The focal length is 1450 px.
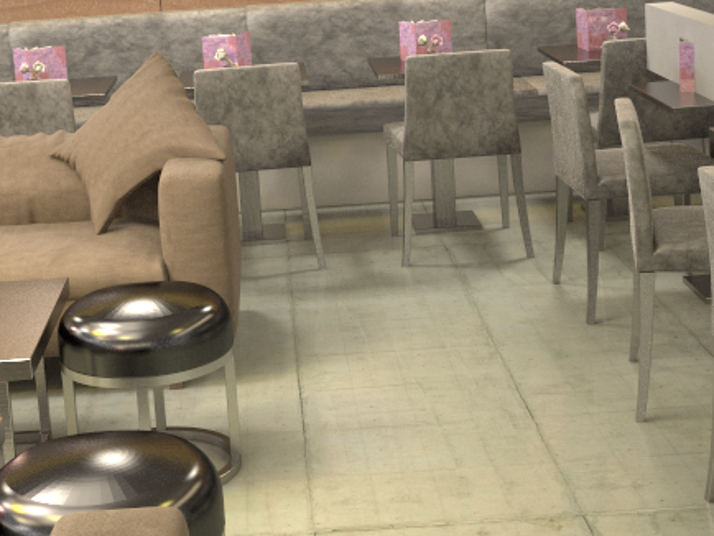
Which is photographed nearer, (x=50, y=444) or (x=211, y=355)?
(x=50, y=444)

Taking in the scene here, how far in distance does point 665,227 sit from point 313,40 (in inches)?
113

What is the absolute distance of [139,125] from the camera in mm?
4255

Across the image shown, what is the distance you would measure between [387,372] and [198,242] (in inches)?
26.3

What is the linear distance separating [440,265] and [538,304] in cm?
60

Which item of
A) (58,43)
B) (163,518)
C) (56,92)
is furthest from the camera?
(58,43)

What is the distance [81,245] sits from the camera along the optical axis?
4167mm

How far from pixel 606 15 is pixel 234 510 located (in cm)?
305

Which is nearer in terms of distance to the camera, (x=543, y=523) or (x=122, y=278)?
(x=543, y=523)

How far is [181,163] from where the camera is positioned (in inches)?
162

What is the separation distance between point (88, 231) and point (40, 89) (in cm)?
92

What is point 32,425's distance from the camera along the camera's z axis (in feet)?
13.0

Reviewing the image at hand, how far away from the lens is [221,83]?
506cm

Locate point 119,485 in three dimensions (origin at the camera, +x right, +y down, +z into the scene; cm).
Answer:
(-40, 36, 245)

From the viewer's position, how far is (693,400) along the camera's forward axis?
391 centimetres

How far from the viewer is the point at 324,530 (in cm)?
327

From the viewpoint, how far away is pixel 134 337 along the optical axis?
3339mm

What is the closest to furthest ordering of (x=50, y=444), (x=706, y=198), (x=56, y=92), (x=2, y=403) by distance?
(x=50, y=444)
(x=706, y=198)
(x=2, y=403)
(x=56, y=92)

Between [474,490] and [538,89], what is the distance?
2996 millimetres

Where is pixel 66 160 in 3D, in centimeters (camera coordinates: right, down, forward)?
(-89, -33, 440)

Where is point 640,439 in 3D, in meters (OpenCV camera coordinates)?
(0.69, 0.41, 3.68)

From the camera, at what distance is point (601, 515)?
3286 millimetres

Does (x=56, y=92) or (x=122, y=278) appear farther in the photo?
(x=56, y=92)
